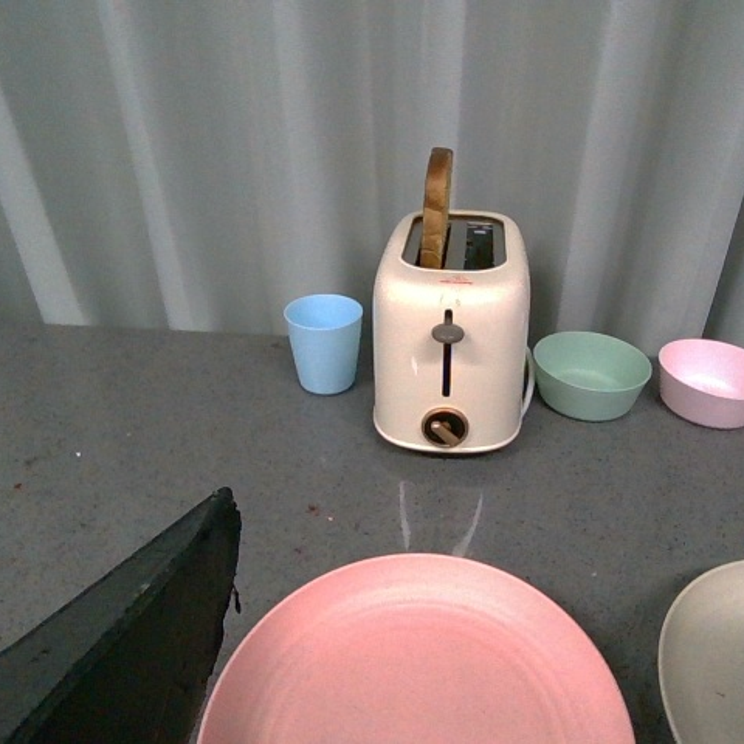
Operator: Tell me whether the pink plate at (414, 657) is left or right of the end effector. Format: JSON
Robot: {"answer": "left"}
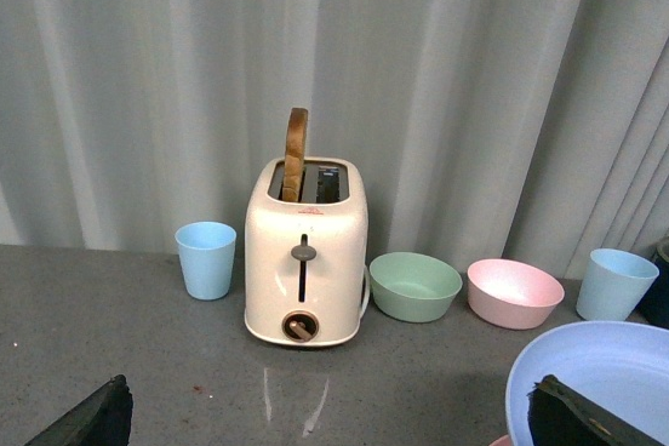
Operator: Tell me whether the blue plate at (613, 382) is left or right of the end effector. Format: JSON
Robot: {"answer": "right"}
